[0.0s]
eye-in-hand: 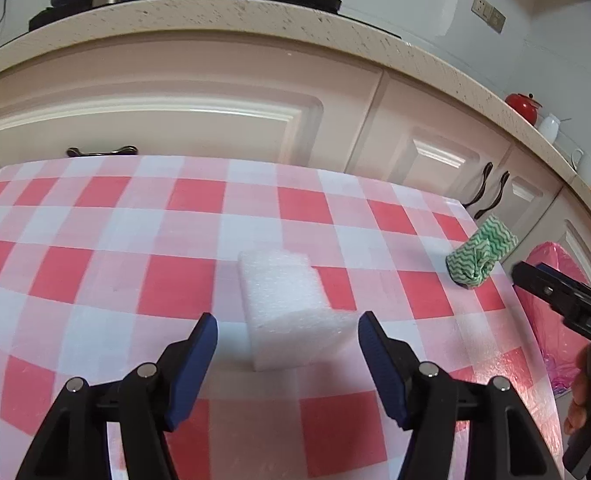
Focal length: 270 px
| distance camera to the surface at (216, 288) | 19 cm. |
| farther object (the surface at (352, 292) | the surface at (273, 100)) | The surface at (273, 100). |
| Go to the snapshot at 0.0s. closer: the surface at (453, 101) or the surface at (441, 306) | The surface at (441, 306). |
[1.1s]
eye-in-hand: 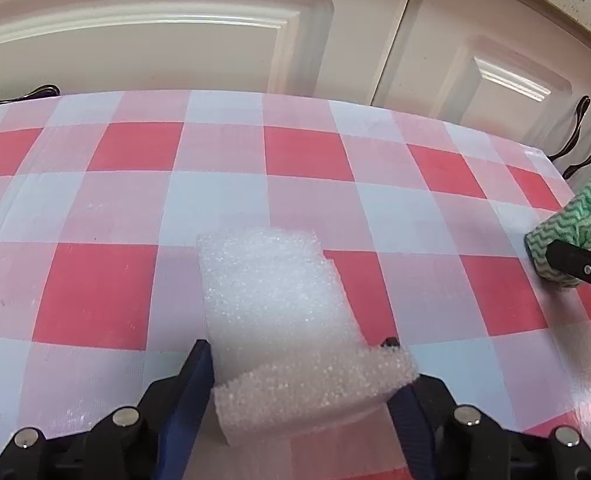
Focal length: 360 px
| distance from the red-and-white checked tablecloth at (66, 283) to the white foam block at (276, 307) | 10 cm. |
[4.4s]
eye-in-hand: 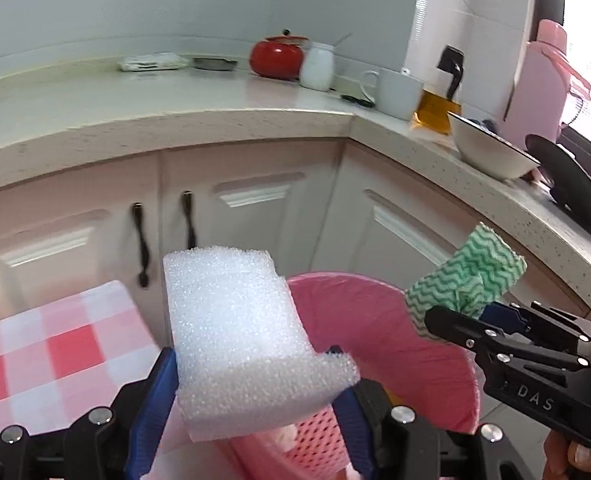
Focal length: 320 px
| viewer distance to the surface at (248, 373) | 10 cm. |
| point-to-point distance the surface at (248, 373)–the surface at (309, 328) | 27 cm. |
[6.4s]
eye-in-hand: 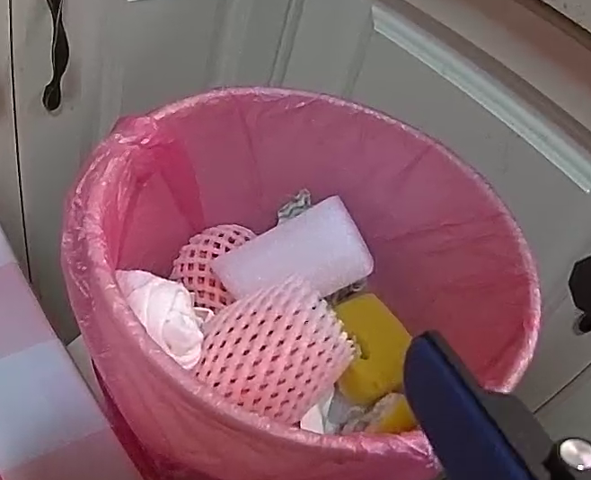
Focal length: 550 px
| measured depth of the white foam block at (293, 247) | 33 cm. |
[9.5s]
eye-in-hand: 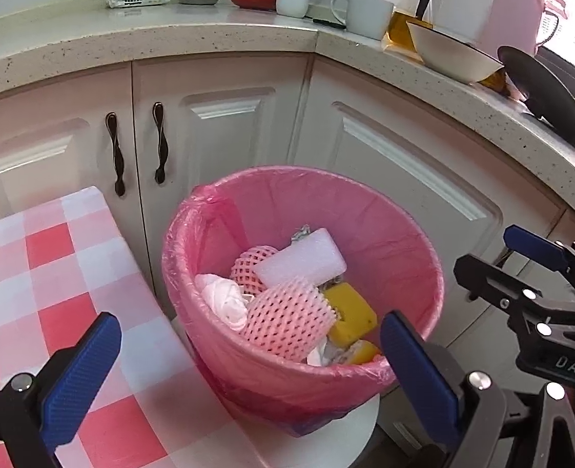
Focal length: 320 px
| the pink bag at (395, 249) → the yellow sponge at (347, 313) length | 9 cm. |
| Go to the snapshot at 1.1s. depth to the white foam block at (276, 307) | 12 cm. |
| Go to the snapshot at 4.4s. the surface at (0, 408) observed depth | 16 cm. |
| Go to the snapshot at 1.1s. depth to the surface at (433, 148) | 28 cm. |
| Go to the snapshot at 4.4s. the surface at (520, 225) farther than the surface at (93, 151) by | 6 cm. |
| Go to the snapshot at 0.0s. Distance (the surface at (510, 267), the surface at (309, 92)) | 72 cm. |
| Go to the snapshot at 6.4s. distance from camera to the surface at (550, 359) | 46 cm. |
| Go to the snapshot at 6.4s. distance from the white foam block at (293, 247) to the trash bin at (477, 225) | 11 cm. |
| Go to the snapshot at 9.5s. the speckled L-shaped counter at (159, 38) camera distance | 28 cm. |
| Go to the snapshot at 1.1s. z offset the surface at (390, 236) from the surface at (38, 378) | 9 cm. |
